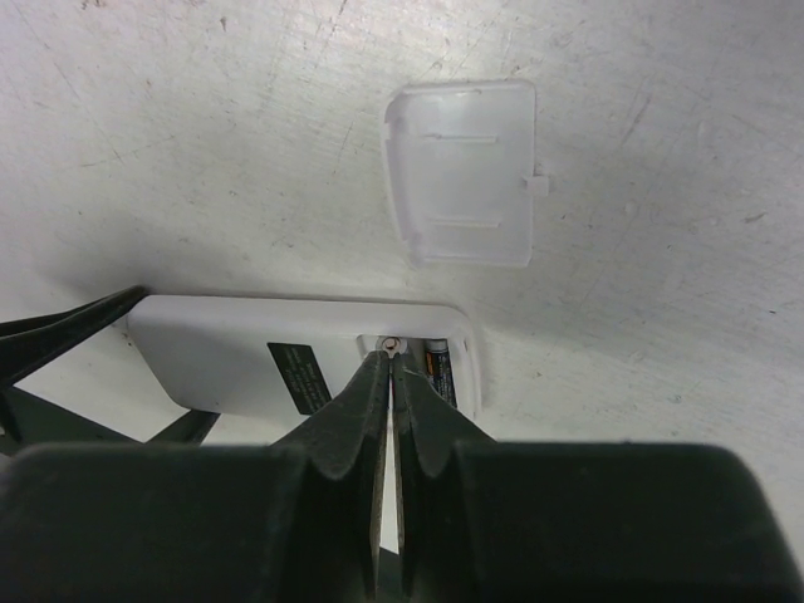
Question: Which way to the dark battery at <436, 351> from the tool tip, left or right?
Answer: right

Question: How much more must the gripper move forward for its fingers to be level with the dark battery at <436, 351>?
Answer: around 0.3 inches

